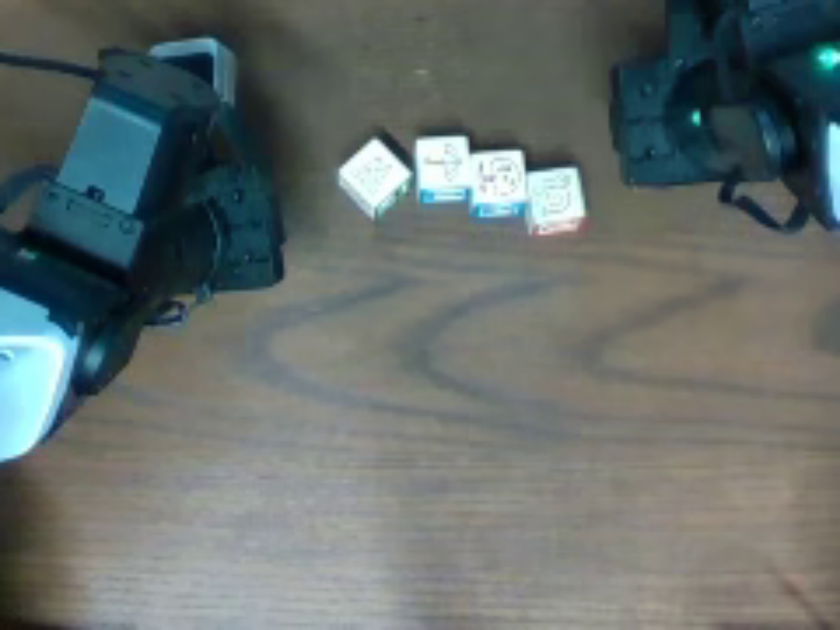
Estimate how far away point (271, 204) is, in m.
0.797
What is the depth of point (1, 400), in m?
0.588
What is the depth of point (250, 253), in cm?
80.5
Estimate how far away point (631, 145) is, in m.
0.800
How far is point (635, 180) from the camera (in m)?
0.799
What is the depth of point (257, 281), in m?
0.805
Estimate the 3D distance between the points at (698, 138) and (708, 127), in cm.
1.6
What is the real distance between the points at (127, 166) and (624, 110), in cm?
26.1
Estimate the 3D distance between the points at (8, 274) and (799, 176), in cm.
32.4
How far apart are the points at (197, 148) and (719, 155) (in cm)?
24.6
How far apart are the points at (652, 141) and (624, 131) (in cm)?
1.6
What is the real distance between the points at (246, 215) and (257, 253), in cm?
2.0
